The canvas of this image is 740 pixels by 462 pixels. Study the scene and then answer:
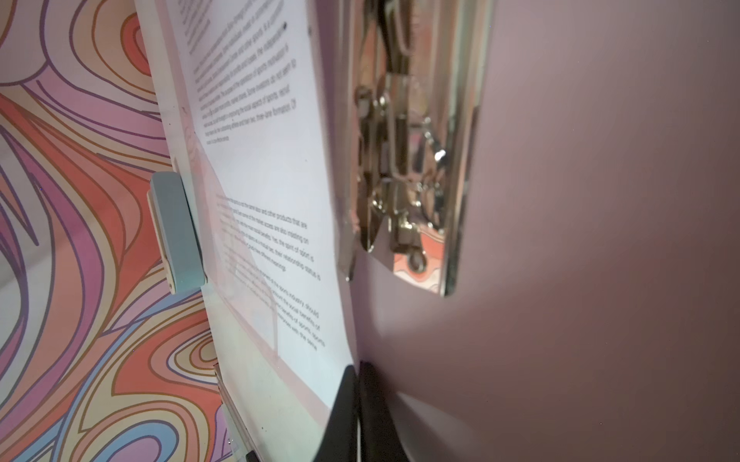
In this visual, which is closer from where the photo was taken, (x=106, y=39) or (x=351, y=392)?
(x=351, y=392)

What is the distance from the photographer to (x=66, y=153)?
375 mm

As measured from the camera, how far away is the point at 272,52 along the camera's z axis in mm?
89

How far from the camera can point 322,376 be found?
0.402 ft

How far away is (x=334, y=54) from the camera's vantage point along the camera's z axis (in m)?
0.069

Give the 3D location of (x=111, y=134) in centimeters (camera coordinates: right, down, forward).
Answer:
(-38.1, -14.2, 40.4)

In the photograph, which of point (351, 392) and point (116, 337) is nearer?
point (351, 392)

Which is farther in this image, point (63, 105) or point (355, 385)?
point (63, 105)

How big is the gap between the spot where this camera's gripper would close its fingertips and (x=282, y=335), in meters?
0.069

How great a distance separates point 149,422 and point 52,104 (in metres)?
0.493

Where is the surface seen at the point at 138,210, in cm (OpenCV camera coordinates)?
(-36.1, -3.1, 42.9)

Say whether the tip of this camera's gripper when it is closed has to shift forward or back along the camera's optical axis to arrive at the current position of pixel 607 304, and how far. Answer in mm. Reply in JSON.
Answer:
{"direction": "back", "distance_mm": 53}

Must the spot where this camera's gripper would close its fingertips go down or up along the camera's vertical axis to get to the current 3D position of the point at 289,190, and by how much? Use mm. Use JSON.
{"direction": "up", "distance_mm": 65}

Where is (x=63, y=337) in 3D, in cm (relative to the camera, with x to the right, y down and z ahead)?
(-43.3, 14.7, 38.2)

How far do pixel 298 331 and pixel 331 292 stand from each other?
0.146ft

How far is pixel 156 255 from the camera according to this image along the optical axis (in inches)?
17.66

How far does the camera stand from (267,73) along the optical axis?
95 mm

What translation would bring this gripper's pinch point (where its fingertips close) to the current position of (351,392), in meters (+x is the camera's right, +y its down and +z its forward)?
(0.000, -0.006, -0.017)

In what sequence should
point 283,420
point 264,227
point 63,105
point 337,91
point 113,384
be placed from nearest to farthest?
1. point 337,91
2. point 264,227
3. point 283,420
4. point 63,105
5. point 113,384

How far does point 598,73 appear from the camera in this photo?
3.7 cm

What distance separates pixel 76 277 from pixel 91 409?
198mm

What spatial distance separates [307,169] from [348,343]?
0.063m

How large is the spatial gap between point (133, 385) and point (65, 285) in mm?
185

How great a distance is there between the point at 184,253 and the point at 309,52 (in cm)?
34.1

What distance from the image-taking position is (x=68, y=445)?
38.9 centimetres

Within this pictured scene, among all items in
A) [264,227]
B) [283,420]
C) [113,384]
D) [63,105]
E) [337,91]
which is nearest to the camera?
[337,91]

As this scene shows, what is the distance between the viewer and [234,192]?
16.3 cm
